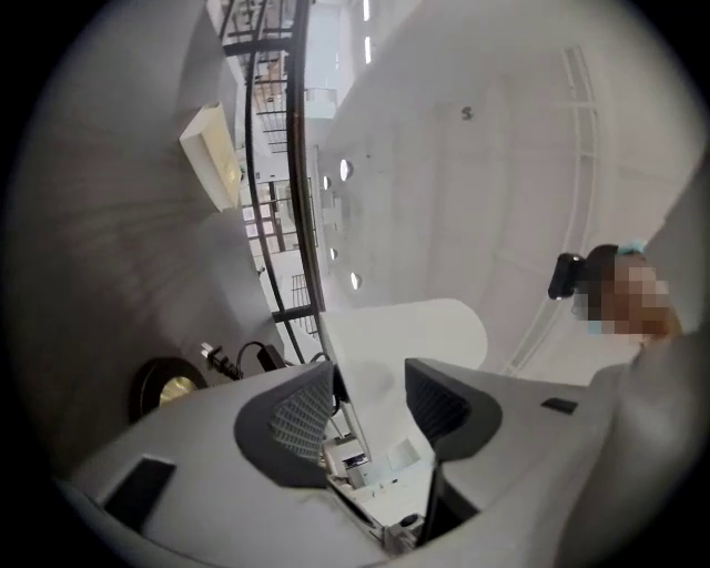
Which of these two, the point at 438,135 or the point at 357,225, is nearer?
the point at 438,135

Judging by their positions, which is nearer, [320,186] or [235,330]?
[235,330]

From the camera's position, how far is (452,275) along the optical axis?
3.150m

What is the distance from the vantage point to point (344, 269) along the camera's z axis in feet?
20.841

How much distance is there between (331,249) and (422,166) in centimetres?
430.8

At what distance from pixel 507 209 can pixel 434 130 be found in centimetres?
210.6

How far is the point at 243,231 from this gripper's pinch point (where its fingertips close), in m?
0.683

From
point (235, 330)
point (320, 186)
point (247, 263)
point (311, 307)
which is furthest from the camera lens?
point (320, 186)

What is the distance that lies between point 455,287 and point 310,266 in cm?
312.4

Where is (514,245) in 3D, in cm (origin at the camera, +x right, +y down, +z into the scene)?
(213.3, -48.7, 188.9)

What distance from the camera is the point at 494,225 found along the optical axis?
2118 millimetres

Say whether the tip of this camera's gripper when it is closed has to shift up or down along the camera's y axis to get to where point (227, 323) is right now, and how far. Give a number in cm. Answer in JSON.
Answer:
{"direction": "down", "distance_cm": 4.8}

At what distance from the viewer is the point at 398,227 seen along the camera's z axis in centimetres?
433.1

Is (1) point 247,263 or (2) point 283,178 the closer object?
(1) point 247,263

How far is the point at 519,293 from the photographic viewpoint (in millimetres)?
1920

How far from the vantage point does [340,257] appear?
631.6 cm

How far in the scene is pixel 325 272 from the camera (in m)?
6.498

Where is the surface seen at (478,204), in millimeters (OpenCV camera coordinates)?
(1837, -1213, 2254)

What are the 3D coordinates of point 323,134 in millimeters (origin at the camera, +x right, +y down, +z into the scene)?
(-1360, -4802, 4412)

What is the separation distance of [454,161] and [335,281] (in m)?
5.401

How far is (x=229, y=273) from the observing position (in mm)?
375

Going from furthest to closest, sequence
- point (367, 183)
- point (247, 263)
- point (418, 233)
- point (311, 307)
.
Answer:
1. point (367, 183)
2. point (418, 233)
3. point (311, 307)
4. point (247, 263)

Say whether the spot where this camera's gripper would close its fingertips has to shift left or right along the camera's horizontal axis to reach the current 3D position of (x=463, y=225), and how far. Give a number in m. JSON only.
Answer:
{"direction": "right", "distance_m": 1.741}

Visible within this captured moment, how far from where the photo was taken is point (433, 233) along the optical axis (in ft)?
11.038

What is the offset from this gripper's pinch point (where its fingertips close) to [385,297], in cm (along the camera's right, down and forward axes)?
(71.1, 56.4, 553.9)

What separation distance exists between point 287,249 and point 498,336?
642.4 centimetres

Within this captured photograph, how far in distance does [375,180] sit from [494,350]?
5.021m
